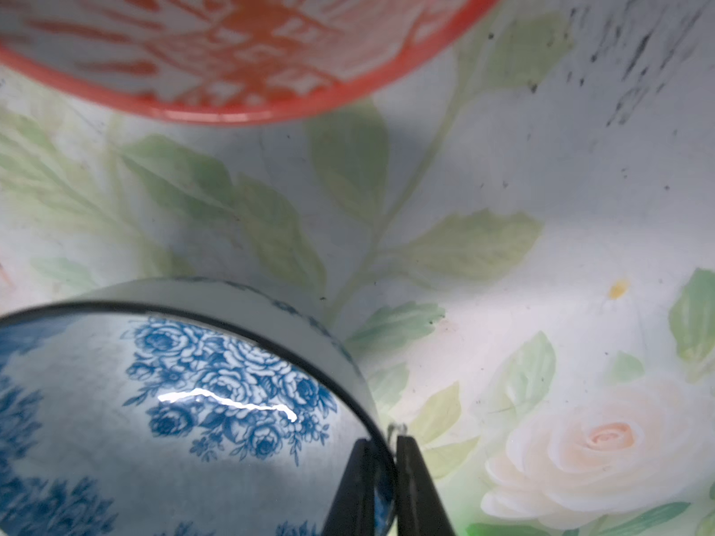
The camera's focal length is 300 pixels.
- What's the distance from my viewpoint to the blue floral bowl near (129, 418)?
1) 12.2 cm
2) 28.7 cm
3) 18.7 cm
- 1
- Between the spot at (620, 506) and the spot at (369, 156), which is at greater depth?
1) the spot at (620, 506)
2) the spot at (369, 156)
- 1
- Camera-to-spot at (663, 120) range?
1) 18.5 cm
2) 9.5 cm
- 2
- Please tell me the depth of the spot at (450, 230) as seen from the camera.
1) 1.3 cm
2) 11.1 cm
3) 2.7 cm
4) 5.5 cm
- 2
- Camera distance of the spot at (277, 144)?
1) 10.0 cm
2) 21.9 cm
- 1
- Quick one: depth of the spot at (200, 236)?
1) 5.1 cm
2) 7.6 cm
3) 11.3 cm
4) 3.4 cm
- 3
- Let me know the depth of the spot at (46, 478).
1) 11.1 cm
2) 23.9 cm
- 1
